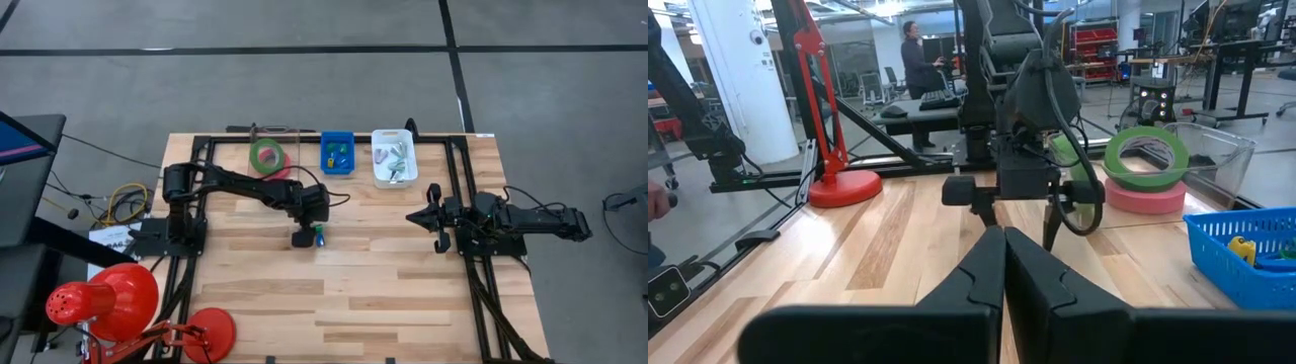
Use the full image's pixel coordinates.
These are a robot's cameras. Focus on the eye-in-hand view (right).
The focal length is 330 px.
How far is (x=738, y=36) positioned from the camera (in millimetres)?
3012

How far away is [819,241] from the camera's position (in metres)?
0.505

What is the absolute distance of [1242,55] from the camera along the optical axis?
366.1 centimetres

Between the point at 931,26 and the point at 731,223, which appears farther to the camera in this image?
the point at 931,26

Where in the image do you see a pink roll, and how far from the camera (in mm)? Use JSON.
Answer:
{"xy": [1144, 195], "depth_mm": 493}

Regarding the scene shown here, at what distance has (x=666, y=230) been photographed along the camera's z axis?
2449 mm

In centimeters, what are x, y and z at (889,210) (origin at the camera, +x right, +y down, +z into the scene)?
(-15.4, 4.9, 59.3)

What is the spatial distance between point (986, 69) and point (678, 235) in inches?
115.13

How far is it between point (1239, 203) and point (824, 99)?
71.7cm

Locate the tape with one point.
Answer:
[1144, 155]

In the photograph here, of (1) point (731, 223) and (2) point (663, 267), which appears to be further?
(1) point (731, 223)

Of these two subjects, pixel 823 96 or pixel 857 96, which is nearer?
pixel 823 96

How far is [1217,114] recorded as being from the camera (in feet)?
13.266

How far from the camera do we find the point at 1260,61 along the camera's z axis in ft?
13.191

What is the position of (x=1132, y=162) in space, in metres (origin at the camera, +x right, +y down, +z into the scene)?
(0.328, -0.045, 0.683)

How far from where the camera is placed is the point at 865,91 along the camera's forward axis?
4.109m

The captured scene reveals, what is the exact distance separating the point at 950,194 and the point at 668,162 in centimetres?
413.4

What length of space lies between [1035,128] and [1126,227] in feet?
0.812

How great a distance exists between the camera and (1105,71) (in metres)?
4.359
